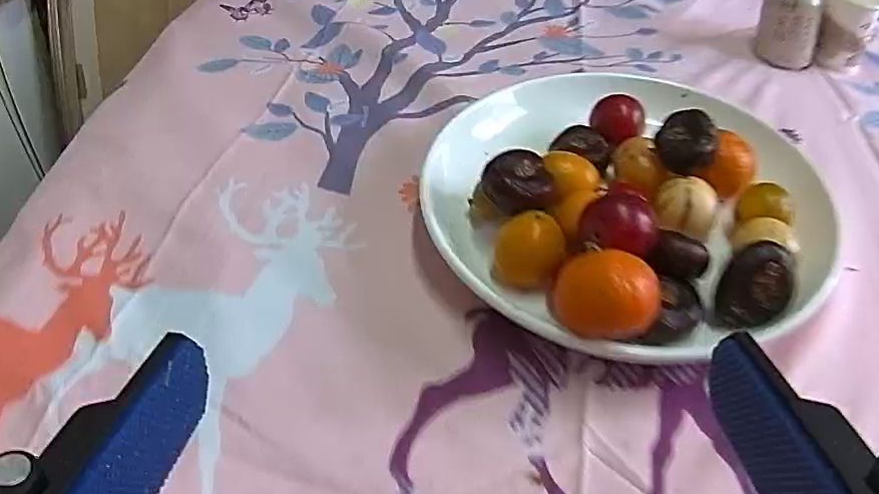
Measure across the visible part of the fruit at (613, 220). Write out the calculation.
True size ≈ 3.9 cm
Edges: (581, 213), (658, 230)
Size in pixels = √((658 - 581)² + (230 - 213)²) = 79 px
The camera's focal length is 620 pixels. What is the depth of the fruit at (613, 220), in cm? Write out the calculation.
Depth = focal length × true size / size in pixels = 620 × 3.9 / 79 = 30.6 cm
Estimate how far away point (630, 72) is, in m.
0.54
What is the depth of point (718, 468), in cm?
23.8
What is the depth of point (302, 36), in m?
0.61
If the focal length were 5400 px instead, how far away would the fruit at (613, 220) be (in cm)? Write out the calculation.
Depth = focal length × true size / size in pixels = 5400 × 3.9 / 79 = 266.6 cm
